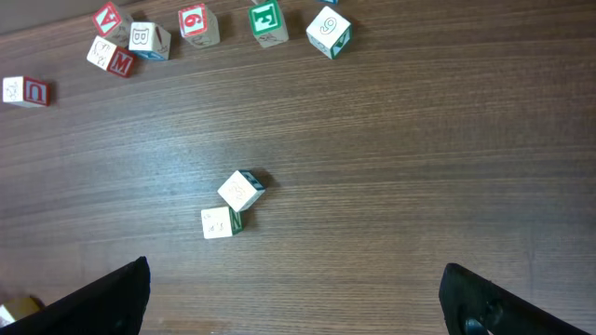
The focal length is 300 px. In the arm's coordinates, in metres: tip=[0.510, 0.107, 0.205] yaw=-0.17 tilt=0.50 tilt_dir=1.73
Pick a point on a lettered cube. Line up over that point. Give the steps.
Lettered cube: at (25, 91)
Where the gripper would land: (333, 210)
Error right in the picture ≈ -0.360 m
Error up in the picture ≈ 0.133 m
Picture right, in the arm's axes = (cos(yaw), sin(yaw)) = (cos(-0.17), sin(-0.17)) = (0.986, -0.169)
Picture up, in the arm's axes = (-sin(yaw), cos(yaw)) = (0.169, 0.986)
Move = error right · picture right + error up · picture up = -0.360 · (0.986, -0.169) + 0.133 · (0.169, 0.986) = (-0.332, 0.192) m
Goal = tip + move = (0.510, 0.107) + (-0.332, 0.192) = (0.178, 0.299) m
Distance to move = √((-0.332)² + 0.192²) = 0.384 m
Lined up before moving (within 0.02 m)? 0.384 ≥ 0.02, so no
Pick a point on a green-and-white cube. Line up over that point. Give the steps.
Green-and-white cube: at (265, 15)
Where the gripper would land: (333, 210)
Error right in the picture ≈ -0.063 m
Error up in the picture ≈ 0.190 m
Picture right, in the arm's axes = (cos(yaw), sin(yaw)) = (cos(-0.17), sin(-0.17)) = (0.986, -0.169)
Picture up, in the arm's axes = (-sin(yaw), cos(yaw)) = (0.169, 0.986)
Move = error right · picture right + error up · picture up = -0.063 · (0.986, -0.169) + 0.190 · (0.169, 0.986) = (-0.030, 0.198) m
Goal = tip + move = (0.510, 0.107) + (-0.030, 0.198) = (0.480, 0.305) m
Distance to move = √((-0.030)² + 0.198²) = 0.200 m
Lined up before moving (within 0.02 m)? 0.200 ≥ 0.02, so no
